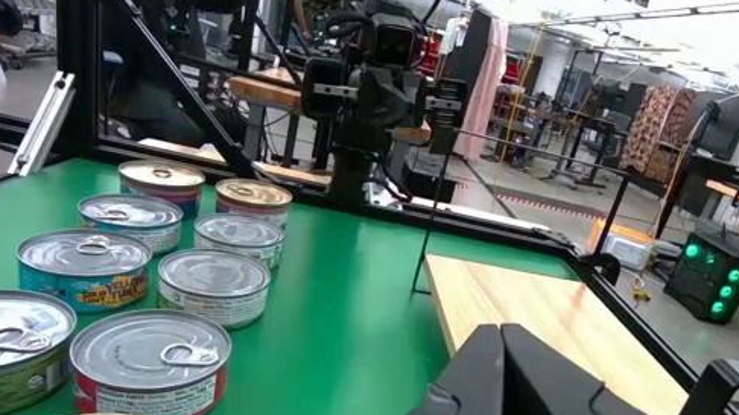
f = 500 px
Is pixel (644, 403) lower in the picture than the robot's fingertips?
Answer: yes
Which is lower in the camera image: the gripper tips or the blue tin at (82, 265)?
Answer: the gripper tips
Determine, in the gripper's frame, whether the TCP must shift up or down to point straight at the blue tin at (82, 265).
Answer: down
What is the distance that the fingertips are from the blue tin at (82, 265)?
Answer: 0.370 m
